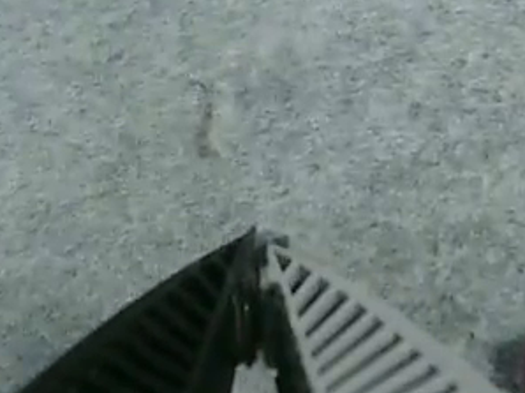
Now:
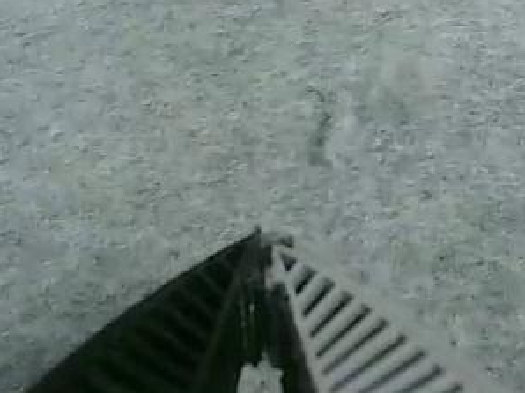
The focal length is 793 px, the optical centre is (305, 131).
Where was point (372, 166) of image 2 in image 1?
[260, 149]
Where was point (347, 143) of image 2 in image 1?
[233, 130]
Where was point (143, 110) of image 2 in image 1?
[27, 132]
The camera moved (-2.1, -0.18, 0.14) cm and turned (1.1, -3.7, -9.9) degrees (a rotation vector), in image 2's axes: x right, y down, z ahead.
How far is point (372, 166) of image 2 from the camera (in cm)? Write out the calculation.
In image 1: (260, 149)
Lens distortion: small
Corrected for the turn = (260, 149) rotated by (-1.1, 3.7, 9.9) degrees = (307, 161)
Shift in x = 307 - 372 = -65 px
Pixels from centre = 307 - 305 = 2 px
Depth = (focal length × move right - pixels from centre × move ahead) / shift = (793 × (-2.1) - 2 × 0.14) / (-65) = (-1665.3 - 0.28) / (-65) = -1665.58 / (-65) = 25.6 cm
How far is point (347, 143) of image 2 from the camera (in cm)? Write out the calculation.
In image 1: (233, 130)
Lens distortion: small
Corrected for the turn = (233, 130) rotated by (-1.1, 3.7, 9.9) degrees = (284, 137)
Shift in x = 284 - 347 = -63 px
Pixels from centre = 284 - 305 = -21 px
Depth = (focal length × move right - pixels from centre × move ahead) / shift = (793 × (-2.1) - (-21) × 0.14) / (-63) = (-1665.3 - (-2.94)) / (-63) = -1662.36 / (-63) = 26.4 cm
